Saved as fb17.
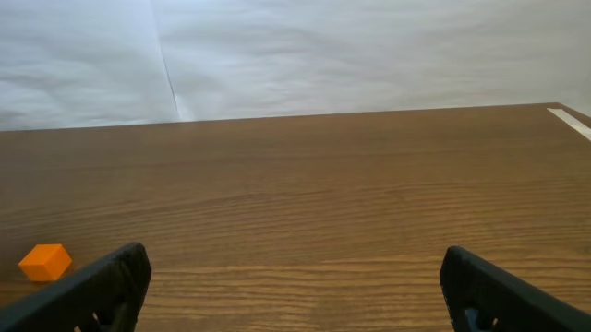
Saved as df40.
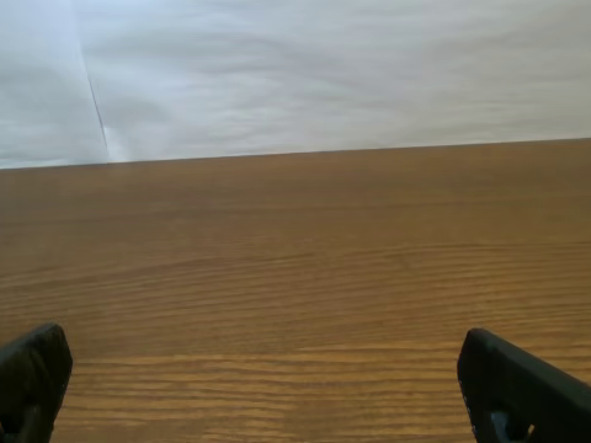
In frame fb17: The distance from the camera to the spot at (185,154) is 0.52 m.
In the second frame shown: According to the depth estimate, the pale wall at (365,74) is 0.59 m from the camera.
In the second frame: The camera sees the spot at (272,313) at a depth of 0.35 m.
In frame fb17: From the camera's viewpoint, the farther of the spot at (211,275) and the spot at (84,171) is the spot at (84,171).
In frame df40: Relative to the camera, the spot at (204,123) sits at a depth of 0.60 m.
